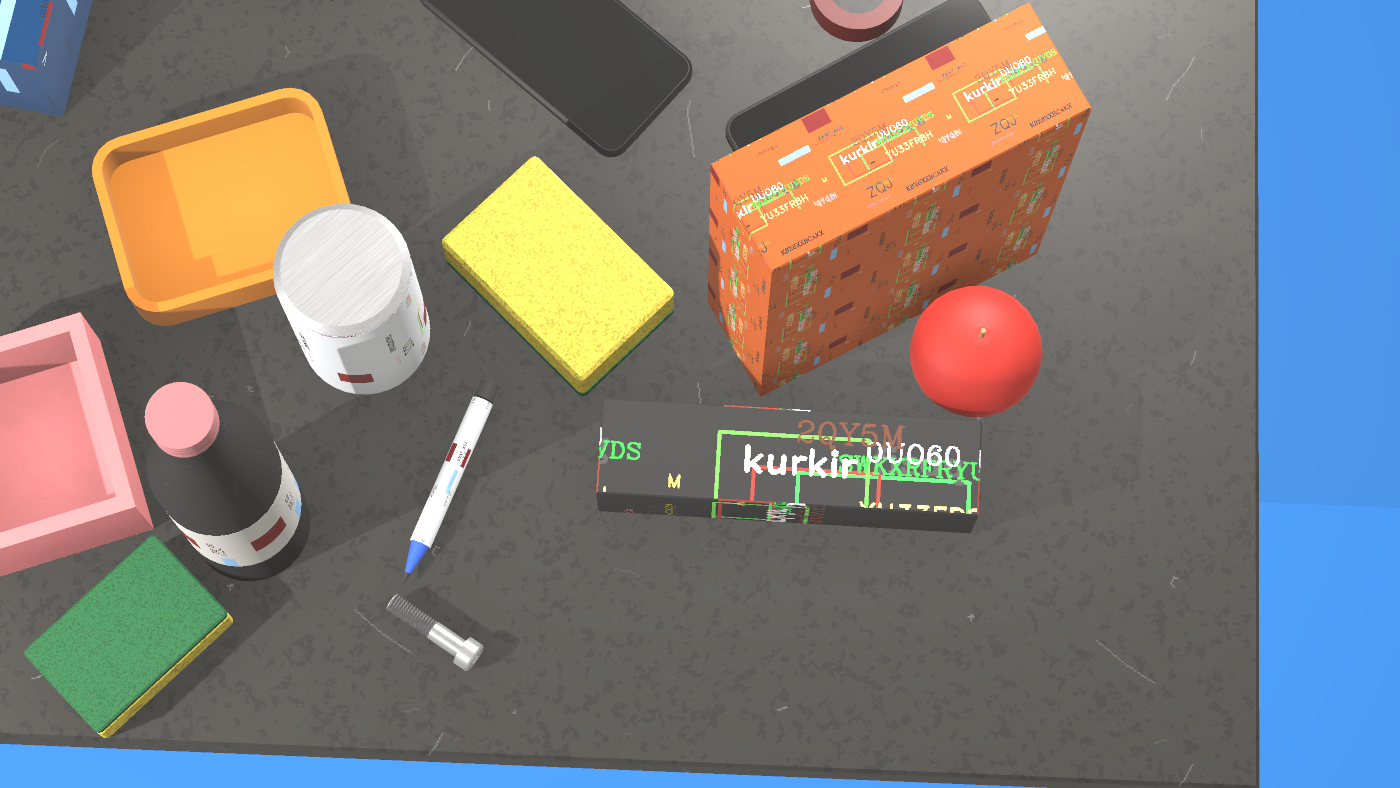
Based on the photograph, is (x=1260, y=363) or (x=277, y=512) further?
(x=1260, y=363)

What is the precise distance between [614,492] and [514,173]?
0.177 metres

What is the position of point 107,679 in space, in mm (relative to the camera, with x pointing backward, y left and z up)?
(-1535, 291, -140)

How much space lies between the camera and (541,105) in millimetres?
1635

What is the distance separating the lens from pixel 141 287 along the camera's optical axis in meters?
1.607

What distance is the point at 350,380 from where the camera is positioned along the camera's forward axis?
5.135 ft

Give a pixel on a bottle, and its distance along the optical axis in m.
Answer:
(224, 483), 1.415 m

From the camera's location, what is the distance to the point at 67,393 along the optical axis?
159.4 centimetres

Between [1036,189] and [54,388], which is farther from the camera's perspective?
[54,388]

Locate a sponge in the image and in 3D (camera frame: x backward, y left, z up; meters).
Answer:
(128, 637), at (-1.540, 0.282, -0.120)

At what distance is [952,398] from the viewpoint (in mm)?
1553

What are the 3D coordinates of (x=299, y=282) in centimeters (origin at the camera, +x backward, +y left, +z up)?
(-148.5, 19.0, 5.3)

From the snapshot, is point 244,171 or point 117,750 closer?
point 244,171

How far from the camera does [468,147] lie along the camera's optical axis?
1630 mm

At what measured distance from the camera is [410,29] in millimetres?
1645

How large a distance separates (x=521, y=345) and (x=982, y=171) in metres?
0.308

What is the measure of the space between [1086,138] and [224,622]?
1.671 ft

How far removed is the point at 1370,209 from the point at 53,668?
122.8cm

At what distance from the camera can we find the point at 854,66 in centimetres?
163.3
